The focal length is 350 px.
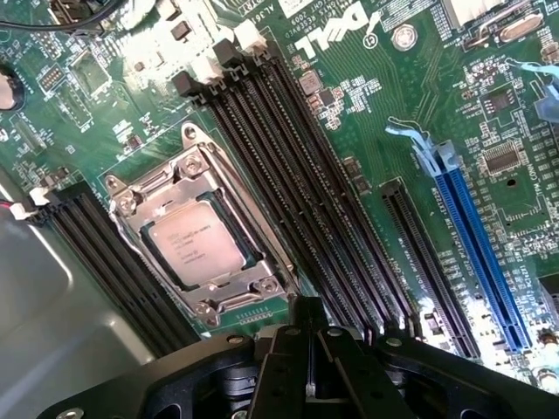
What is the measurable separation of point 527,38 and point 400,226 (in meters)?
0.075

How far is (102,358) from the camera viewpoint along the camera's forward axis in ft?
0.689

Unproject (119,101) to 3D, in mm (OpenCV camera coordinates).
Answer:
(-75, -52, 159)

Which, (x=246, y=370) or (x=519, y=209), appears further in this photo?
(x=519, y=209)

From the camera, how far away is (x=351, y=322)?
173 millimetres

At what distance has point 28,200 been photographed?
17.5cm

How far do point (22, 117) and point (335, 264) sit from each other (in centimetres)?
17.8

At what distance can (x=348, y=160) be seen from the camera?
0.141m

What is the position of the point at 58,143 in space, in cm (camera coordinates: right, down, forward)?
(-11.6, -3.7, 17.9)

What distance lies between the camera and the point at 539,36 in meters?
0.110

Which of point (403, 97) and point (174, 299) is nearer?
point (403, 97)

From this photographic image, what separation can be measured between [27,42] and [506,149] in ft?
0.695

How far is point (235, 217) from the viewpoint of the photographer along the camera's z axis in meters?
0.163

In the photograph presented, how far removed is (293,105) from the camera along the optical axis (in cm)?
13.4

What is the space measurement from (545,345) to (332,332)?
0.112m

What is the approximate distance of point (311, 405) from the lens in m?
0.078

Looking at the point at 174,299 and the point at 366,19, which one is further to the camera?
the point at 174,299

